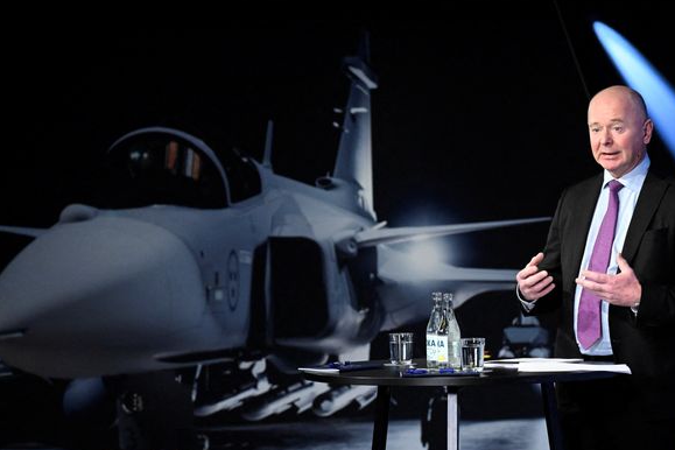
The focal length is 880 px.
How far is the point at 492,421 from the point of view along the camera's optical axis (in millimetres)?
4490

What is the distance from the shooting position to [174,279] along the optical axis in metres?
3.86

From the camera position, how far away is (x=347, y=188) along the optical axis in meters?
4.39

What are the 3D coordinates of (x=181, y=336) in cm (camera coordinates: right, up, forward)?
(-70, -50, 392)

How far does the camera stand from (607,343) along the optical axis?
91.0 inches

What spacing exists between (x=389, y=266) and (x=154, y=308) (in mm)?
1280

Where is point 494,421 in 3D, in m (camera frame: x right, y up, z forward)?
(0.82, -1.02, 4.49)

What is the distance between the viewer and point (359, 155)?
4444mm

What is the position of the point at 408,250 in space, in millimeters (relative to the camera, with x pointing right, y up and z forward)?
(367, -129, 4507)

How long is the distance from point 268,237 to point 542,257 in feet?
6.58

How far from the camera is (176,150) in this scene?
4.00 meters

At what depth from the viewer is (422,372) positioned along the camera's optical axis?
6.50 ft

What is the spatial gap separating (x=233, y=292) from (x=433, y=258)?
1.08m

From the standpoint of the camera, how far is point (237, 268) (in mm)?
4110

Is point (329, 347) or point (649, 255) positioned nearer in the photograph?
point (649, 255)

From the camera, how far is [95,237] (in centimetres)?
377

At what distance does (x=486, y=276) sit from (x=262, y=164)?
4.33ft

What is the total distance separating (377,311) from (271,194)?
826mm

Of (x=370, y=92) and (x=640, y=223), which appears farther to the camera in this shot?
(x=370, y=92)

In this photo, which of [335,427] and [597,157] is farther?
[335,427]

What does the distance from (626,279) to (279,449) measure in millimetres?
2445
